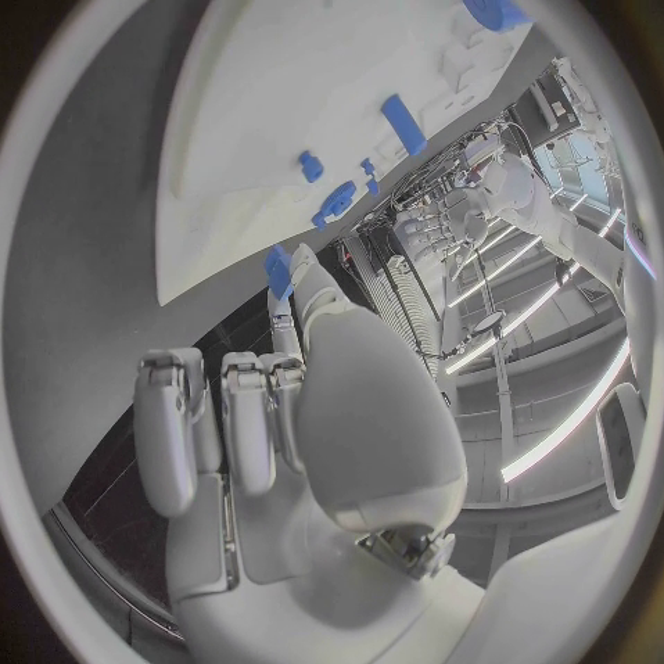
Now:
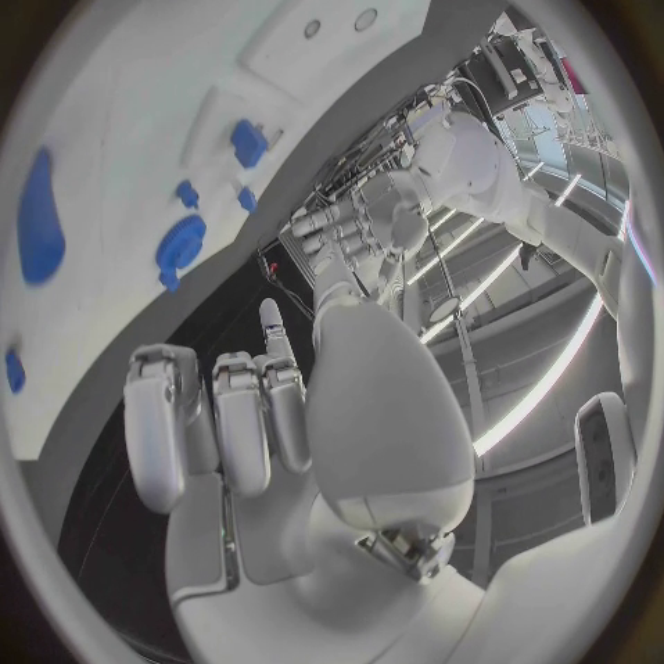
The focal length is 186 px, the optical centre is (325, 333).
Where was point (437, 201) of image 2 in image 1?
[494, 212]
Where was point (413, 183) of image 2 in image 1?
[478, 198]
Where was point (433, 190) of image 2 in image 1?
[491, 204]
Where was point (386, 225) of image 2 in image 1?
[460, 224]
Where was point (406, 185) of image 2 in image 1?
[474, 198]
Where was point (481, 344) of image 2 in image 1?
[517, 378]
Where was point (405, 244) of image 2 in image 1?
[475, 234]
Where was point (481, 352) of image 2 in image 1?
[517, 386]
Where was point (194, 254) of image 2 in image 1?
[345, 205]
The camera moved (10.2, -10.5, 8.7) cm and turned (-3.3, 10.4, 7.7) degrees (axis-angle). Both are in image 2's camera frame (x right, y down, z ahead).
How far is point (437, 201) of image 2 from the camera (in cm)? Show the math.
Match in image 1: (494, 212)
Lens distortion: too large to triangulate
Estimated depth: about 19.4 cm
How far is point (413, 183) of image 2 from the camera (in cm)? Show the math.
Match in image 1: (478, 198)
Lens distortion: too large to triangulate
Estimated depth: about 19.7 cm
